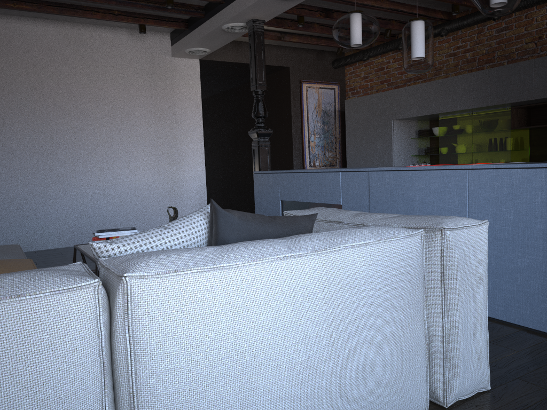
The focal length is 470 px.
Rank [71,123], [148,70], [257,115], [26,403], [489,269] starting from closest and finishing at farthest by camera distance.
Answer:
[26,403], [489,269], [257,115], [71,123], [148,70]

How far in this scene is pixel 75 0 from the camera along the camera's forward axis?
4.69 metres

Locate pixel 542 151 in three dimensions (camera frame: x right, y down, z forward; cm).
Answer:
(298, -62, 524)

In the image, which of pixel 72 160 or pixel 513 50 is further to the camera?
pixel 72 160

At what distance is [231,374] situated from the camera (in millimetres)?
1194

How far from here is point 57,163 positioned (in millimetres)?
5743

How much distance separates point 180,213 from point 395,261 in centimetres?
534

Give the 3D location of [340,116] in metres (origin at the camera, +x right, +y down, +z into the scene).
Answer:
(1.11, -1.53, 7.87)

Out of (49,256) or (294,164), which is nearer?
(49,256)

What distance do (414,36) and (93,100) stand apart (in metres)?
4.29

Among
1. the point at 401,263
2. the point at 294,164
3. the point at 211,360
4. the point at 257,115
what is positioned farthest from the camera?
the point at 294,164

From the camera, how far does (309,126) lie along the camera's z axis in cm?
757

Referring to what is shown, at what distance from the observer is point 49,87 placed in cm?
565

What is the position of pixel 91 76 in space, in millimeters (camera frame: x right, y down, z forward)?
(-2262, -1636, 5892)

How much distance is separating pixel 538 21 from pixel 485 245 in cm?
459

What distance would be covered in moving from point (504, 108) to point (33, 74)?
212 inches

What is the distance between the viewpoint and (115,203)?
20.1ft

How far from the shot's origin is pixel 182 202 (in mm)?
6590

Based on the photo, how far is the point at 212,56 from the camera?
6.71 metres

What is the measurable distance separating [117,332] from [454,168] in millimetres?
2173

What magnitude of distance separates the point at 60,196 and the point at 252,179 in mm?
3695

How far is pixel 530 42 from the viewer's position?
527cm

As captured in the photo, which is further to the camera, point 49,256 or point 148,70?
point 148,70
